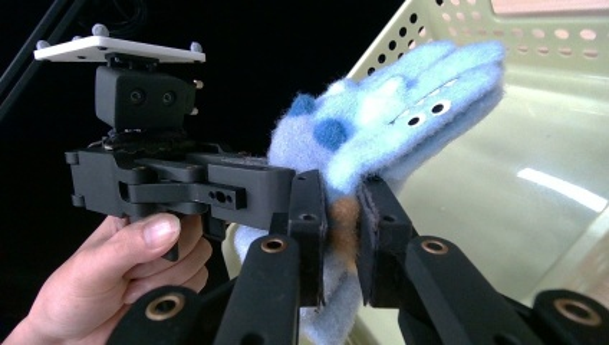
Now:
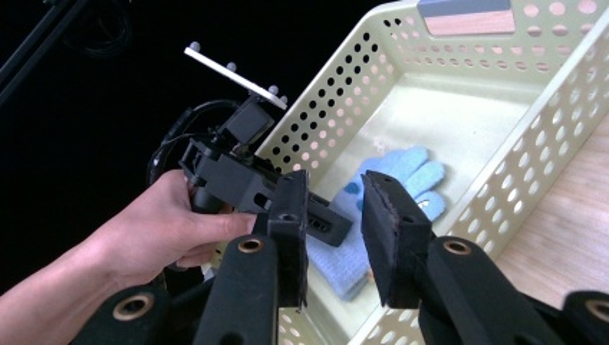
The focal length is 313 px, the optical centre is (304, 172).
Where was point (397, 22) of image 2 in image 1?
[452, 0]
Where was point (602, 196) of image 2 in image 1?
out of view
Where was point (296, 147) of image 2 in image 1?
hidden
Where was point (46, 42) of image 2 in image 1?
[62, 24]
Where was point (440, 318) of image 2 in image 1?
on the gripper
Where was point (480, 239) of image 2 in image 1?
[571, 279]
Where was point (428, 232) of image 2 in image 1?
on the gripper
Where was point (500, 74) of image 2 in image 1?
[585, 64]
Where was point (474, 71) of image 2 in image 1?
[548, 60]
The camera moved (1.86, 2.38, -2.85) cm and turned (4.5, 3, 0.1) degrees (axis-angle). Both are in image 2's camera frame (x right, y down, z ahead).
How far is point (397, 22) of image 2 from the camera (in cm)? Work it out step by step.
Match in image 1: (452, 0)
Lens distortion: small
Without the rotation = (452, 0) rotated by (-4.5, -3, -0.1) degrees = (427, 34)
Shift in x = 427 - 397 = 30 px
Pixels from centre = 427 - 304 = 123 px
Depth = (focal length * move right - pixels from centre * move ahead) / shift = (313 * 1.86 - 123 * (-2.85)) / 30 = (582.18 - (-350.55)) / 30 = 932.73 / 30 = 31.1 cm
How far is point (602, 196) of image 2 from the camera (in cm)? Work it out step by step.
Match in image 1: out of view, so can't triangulate
Depth ~ 18.0 cm
